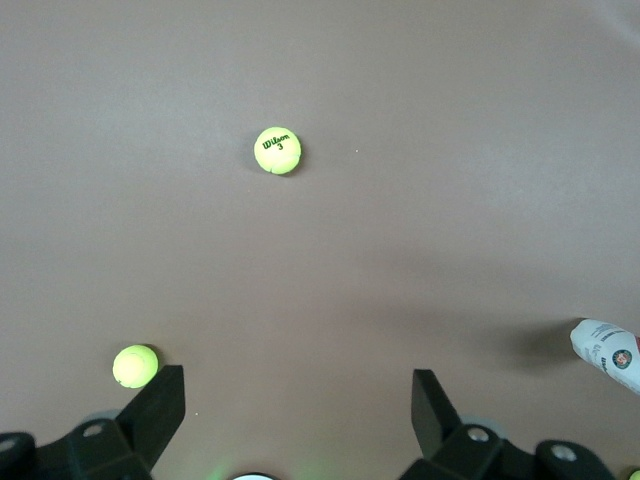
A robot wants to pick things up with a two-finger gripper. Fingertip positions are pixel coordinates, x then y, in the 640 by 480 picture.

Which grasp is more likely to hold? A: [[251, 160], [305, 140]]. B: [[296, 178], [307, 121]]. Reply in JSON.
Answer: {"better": "A", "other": "slips"}

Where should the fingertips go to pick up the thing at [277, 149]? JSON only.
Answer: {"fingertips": [[259, 173], [297, 129]]}

